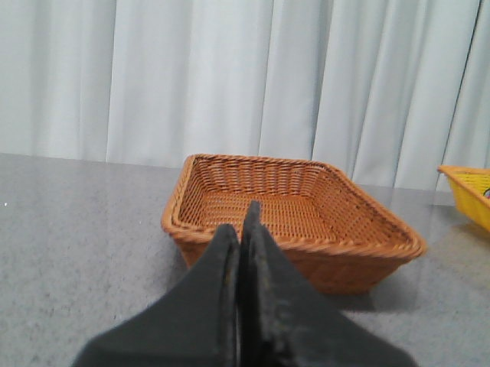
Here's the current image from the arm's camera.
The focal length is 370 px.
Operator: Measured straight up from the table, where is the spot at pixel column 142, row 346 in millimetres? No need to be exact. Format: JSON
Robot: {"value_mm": 153}
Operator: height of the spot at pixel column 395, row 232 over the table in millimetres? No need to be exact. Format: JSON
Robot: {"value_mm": 59}
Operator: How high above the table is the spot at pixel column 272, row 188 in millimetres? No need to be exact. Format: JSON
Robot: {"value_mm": 25}
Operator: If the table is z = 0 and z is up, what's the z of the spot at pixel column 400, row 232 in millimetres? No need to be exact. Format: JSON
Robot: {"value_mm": 63}
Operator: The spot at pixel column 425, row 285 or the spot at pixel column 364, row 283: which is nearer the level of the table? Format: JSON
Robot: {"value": "spot at pixel column 425, row 285"}
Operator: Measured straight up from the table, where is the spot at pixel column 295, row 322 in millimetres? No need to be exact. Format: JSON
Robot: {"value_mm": 152}
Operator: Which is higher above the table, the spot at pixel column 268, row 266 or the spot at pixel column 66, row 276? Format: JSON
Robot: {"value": "spot at pixel column 268, row 266"}
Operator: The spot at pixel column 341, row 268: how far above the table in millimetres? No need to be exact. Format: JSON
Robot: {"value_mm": 41}
